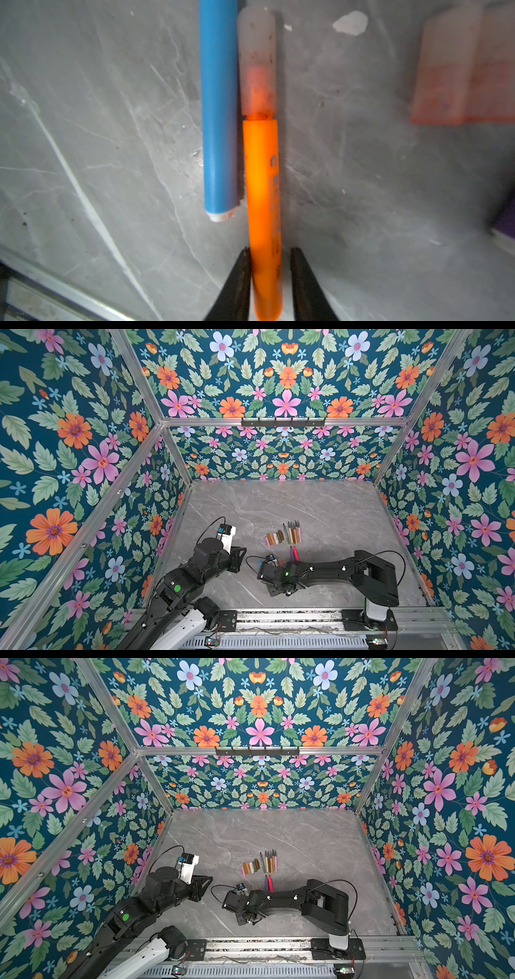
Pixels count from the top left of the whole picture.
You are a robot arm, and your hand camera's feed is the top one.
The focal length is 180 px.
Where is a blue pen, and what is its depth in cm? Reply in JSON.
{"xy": [220, 111], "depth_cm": 7.3}
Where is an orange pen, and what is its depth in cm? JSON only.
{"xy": [262, 181], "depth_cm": 7.4}
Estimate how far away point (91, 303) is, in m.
0.118
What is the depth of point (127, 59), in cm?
8.7
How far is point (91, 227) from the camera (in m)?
0.109
